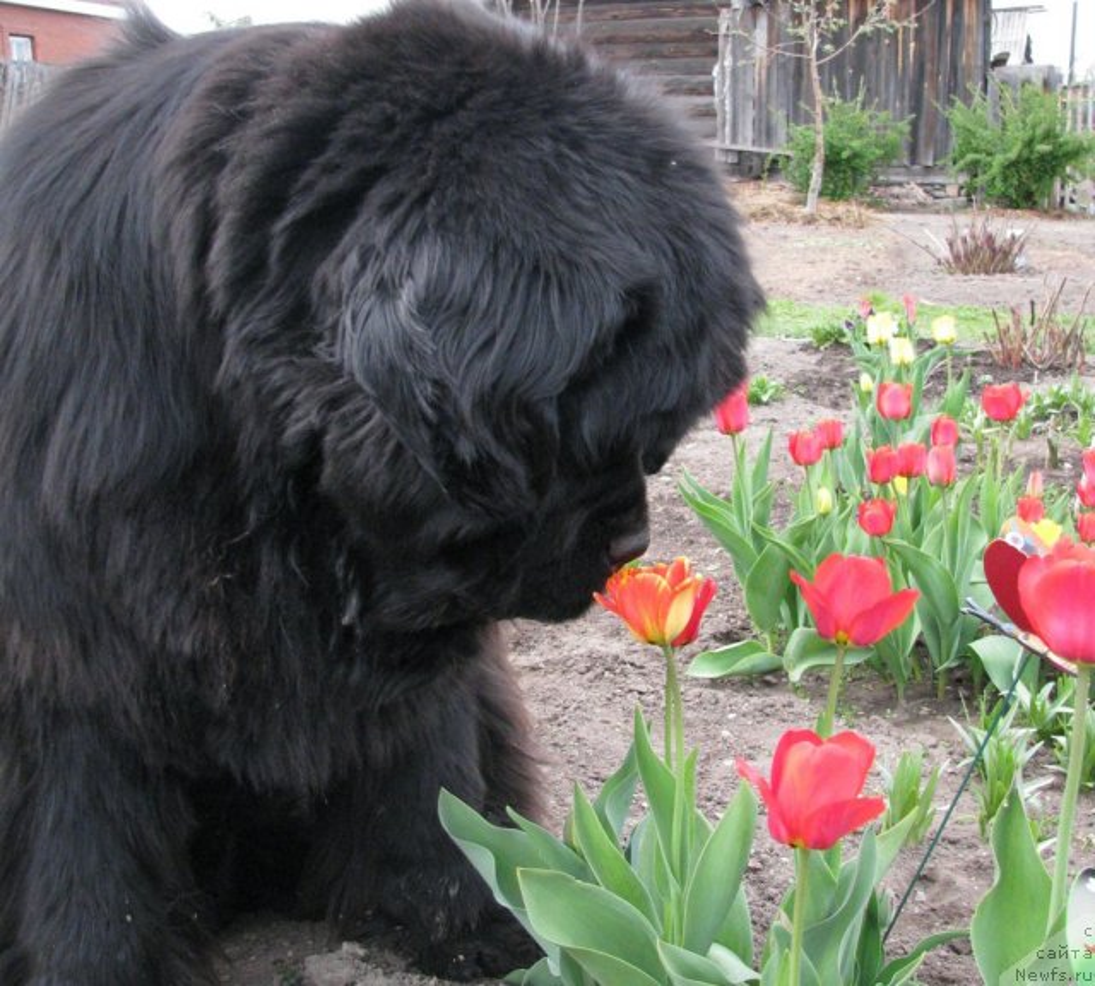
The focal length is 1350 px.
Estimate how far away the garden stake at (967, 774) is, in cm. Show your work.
Opposite edges: (970, 603), (883, 946)
Real span: about 37.5 cm
Span in pixels = sqrt((970 - 883)^2 + (946 - 603)^2) = 354 px
Distance = focal length * real span / span in pixels = 1350 * 37.5 / 354 = 143.0 cm
